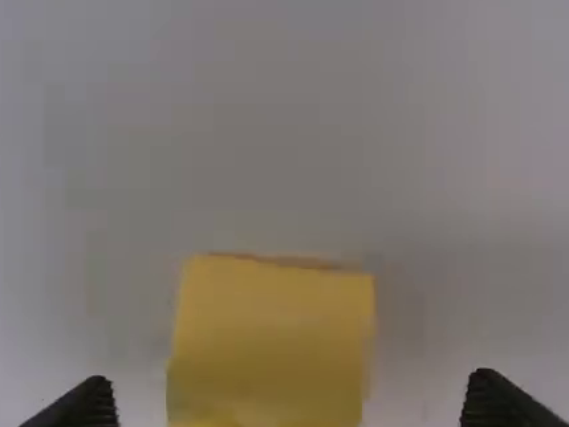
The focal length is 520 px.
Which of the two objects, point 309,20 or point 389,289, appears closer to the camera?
point 309,20

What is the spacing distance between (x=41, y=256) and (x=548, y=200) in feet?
0.298

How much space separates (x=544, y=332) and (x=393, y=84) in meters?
0.063

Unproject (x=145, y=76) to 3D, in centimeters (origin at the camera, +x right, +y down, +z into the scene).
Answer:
(-2.1, -2.0, 7.7)

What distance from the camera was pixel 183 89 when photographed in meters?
0.078

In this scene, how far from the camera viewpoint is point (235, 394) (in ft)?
0.265

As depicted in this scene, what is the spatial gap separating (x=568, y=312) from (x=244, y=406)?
67mm

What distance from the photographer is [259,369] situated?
0.265 feet

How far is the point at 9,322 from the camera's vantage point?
104mm

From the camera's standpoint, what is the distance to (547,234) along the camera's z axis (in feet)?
0.302

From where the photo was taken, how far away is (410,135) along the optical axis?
0.270ft

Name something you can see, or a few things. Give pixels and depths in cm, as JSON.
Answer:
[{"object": "yellow studded plastic block", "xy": [269, 349], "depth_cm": 8.1}]

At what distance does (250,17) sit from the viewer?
7.3 cm

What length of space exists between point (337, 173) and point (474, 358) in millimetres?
54

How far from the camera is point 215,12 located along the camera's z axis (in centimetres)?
7.2

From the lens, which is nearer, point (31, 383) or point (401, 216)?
point (401, 216)

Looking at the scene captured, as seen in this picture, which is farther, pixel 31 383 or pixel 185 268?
pixel 31 383

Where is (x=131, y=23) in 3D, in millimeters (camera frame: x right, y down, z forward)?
(-22, -27, 73)
